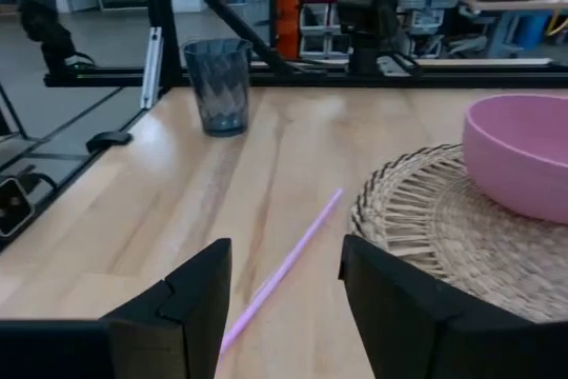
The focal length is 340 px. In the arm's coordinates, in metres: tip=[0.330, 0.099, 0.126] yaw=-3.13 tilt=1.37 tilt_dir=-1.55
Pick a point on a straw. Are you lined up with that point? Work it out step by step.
Straw: at (283, 266)
Where the gripper would land if it went straight down: below the image
Error right in the image ≈ 0.005 m
Error up in the image ≈ 0.117 m
Image right, in the arm's axes = (cos(yaw), sin(yaw)) = (cos(-3.13), sin(-3.13)) = (-1.000, -0.012)
Image up, in the arm's axes = (-sin(yaw), cos(yaw)) = (0.012, -1.000)
Move = error right · image right + error up · image up = 0.005 · (-1.000, -0.012) + 0.117 · (0.012, -1.000) = (-0.004, -0.117) m
Target = tip + move = (0.330, 0.099) + (-0.004, -0.117) = (0.326, -0.018) m
Length of the move = √((-0.004)² + (-0.117)²) = 0.117 m
Lined up (within 0.02 m)? 0.117 ≥ 0.02, so no
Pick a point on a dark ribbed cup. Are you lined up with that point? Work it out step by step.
Dark ribbed cup: at (219, 84)
Where the gripper would land if it went straight down: below the image
Error right in the image ≈ -0.054 m
Error up in the image ≈ 0.358 m
Image right, in the arm's axes = (cos(yaw), sin(yaw)) = (cos(-3.13), sin(-3.13)) = (-1.000, -0.012)
Image up, in the arm's axes = (-sin(yaw), cos(yaw)) = (0.012, -1.000)
Move = error right · image right + error up · image up = -0.054 · (-1.000, -0.012) + 0.358 · (0.012, -1.000) = (0.058, -0.357) m
Target = tip + move = (0.330, 0.099) + (0.058, -0.357) = (0.388, -0.258) m
Length of the move = √(0.058² + (-0.357)²) = 0.362 m
Lined up (within 0.02 m)? 0.362 ≥ 0.02, so no
